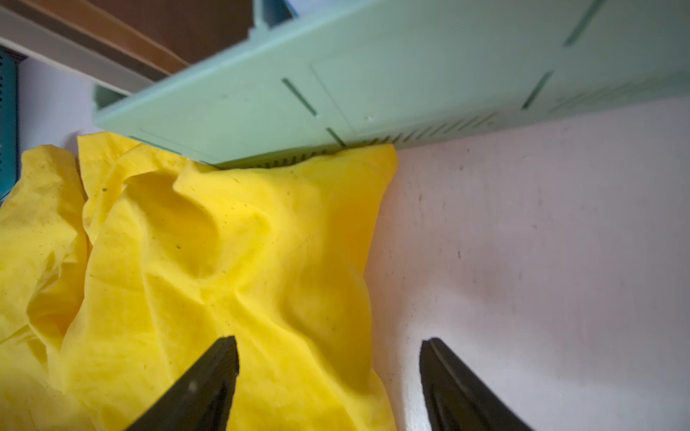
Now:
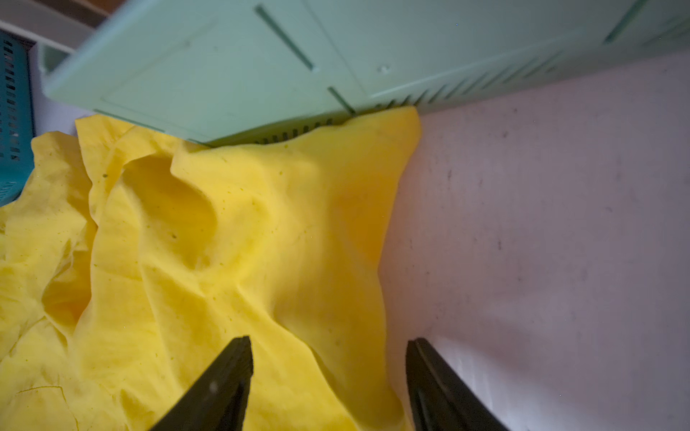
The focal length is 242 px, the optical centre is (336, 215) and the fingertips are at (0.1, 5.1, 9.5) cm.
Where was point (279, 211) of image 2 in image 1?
[282, 225]
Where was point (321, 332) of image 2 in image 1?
[318, 332]
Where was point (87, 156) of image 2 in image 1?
[86, 171]
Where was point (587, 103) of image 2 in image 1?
[517, 148]
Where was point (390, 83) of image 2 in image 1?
[374, 127]
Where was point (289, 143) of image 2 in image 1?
[293, 169]
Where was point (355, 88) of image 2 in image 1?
[347, 129]
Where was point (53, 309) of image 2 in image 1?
[39, 321]
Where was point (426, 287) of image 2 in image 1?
[402, 290]
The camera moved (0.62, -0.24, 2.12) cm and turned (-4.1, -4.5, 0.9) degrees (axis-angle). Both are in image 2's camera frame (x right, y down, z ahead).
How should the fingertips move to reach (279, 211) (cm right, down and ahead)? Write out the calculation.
In image 1: (282, 225)
Lens distortion: small
Corrected for the turn = (282, 225) rotated by (4.1, 4.5, -0.9) degrees = (302, 208)
Disparity in x = 302 - 279 = 23 px
Pixels from centre = 302 - 336 = -34 px
Depth = (focal length · move right - pixels from centre · move ahead) / disparity = (242 · 0.62 - (-34) · 2.12) / 23 = (150.04 - (-72.08)) / 23 = 222.12 / 23 = 9.7 cm
Right of the camera = (x - centre x) · depth / focal length = (279 - 336) · 9.7 / 242 = -2.3 cm
Down from the camera = (y - centre y) · depth / focal length = (211 - 215) · 9.7 / 242 = -0.2 cm
Offset = (right, down, depth) - fingertips = (-2.3, -0.2, 9.7) - (0.1, 5.1, 9.5) = (-2.4, -5.3, 0.2) cm
Between the fingers? no
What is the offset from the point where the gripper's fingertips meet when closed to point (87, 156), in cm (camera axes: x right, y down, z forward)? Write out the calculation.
In image 1: (86, 171)
Lens distortion: small
Corrected for the turn = (86, 171) rotated by (4.1, 4.5, -0.9) degrees = (119, 160)
Disparity in x = 119 - 87 = 32 px
Pixels from centre = 119 - 336 = -217 px
Depth = (focal length · move right - pixels from centre · move ahead) / disparity = (242 · 0.62 - (-217) · 2.12) / 32 = (150.04 - (-460.04)) / 32 = 610.08 / 32 = 19.1 cm
Right of the camera ≈ -19.7 cm
Down from the camera ≈ -4.3 cm
Offset = (right, down, depth) - fingertips = (-19.7, -4.3, 19.1) - (0.1, 5.1, 9.5) = (-19.8, -9.4, 9.6) cm
Between the fingers? no
